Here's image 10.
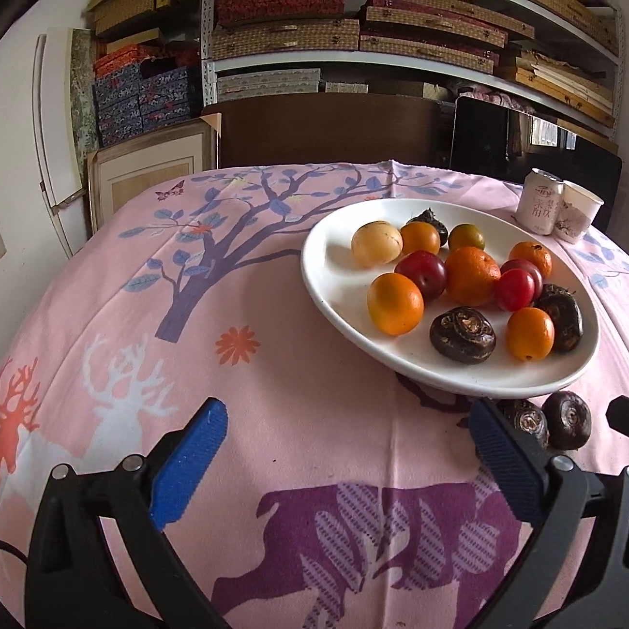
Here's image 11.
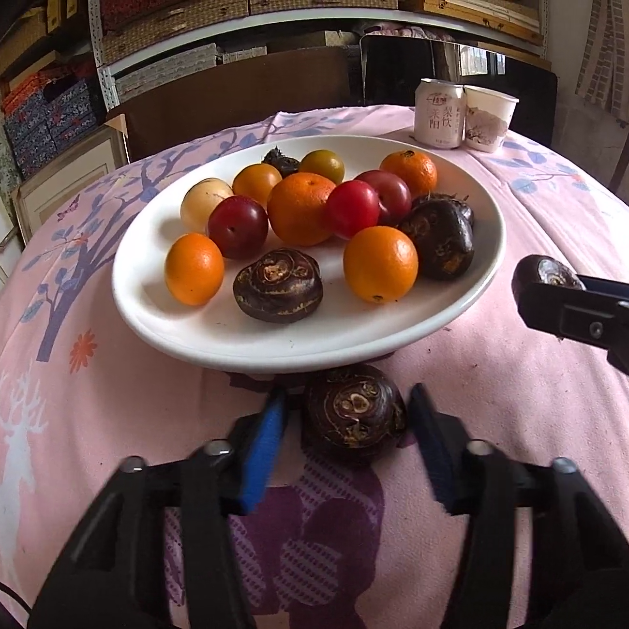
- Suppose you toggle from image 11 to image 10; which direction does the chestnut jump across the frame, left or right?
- right
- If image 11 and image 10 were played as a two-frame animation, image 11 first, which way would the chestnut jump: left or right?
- right
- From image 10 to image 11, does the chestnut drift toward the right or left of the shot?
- left
